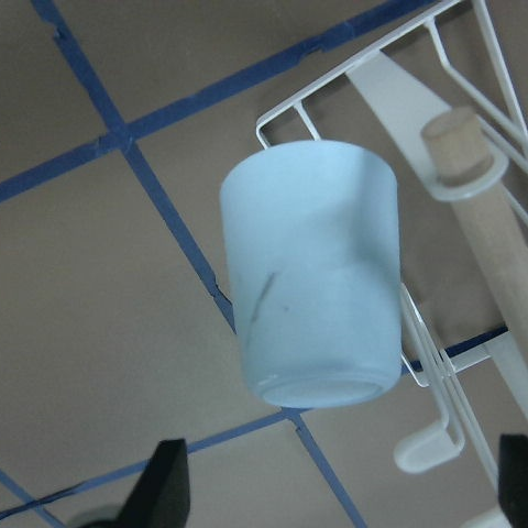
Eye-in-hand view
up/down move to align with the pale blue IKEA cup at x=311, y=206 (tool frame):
up by 8 centimetres
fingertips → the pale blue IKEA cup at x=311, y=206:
8 centimetres
